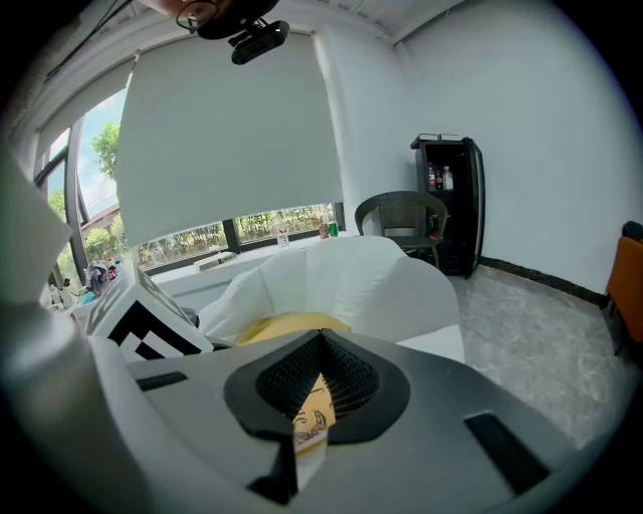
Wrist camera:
Prompt: Where along the depth axis is pixel (x=266, y=157), counting from the camera? (in centimeters)
Response: 89.1

Prompt: Quick one: the seat at (x=352, y=277) or pixel (x=339, y=203), which is farther out from the camera?
Response: pixel (x=339, y=203)

Prompt: Which one is closer to the lens, pixel (x=257, y=123) or pixel (x=399, y=333), in this image?
Response: pixel (x=399, y=333)

